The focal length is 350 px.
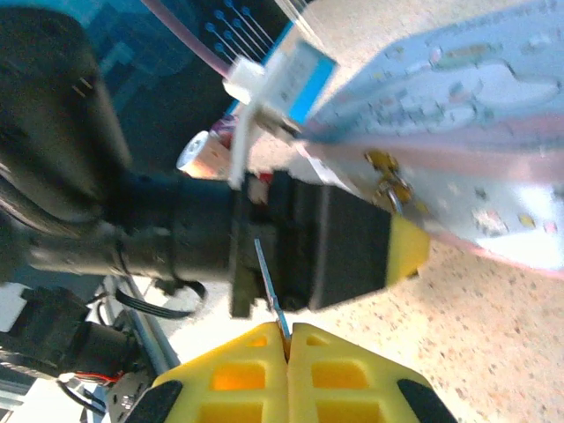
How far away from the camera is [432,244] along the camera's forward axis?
0.24 m

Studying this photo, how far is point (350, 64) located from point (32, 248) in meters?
0.44

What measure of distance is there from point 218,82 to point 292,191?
70.6cm

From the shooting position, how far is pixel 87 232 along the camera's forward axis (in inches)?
6.11

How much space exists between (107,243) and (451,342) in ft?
0.63

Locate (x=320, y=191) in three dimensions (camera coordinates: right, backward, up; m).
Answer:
(0.017, -0.157, 0.011)

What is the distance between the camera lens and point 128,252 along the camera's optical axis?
0.16 meters

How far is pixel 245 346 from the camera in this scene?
78mm

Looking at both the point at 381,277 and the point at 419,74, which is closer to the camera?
the point at 381,277

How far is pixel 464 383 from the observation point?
0.18 m

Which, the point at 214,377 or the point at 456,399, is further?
the point at 456,399

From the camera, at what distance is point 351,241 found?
0.513 ft

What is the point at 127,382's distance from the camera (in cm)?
40.4

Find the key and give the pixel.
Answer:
[269, 282]

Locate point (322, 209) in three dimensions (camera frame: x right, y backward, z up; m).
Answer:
(0.018, -0.156, 0.003)

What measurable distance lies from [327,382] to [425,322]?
0.533 ft

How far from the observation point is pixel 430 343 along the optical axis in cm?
20.3

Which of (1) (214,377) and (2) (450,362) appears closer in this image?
(1) (214,377)
